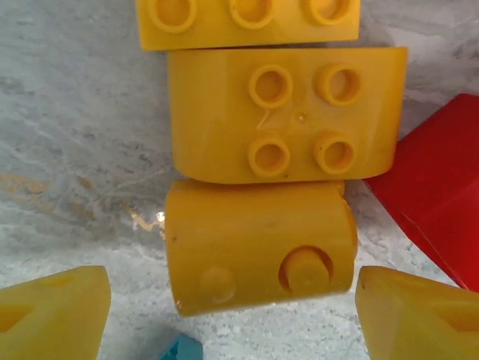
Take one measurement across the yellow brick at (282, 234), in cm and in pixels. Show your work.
True size ≈ 4.6 cm
Edge pixels: (166, 251), (355, 224)
Size in the image = sqrt((355 - 166)^2 + (251 - 224)^2) = 191 px
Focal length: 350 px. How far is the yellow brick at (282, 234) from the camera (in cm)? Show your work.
Depth = focal length * true size / size in the image = 350 * 4.6 / 191 = 8.4 cm
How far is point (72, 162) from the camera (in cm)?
9.9
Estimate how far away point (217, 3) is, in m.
0.07
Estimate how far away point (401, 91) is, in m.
0.08
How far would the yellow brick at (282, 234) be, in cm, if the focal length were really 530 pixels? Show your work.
Depth = focal length * true size / size in the image = 530 * 4.6 / 191 = 12.8 cm
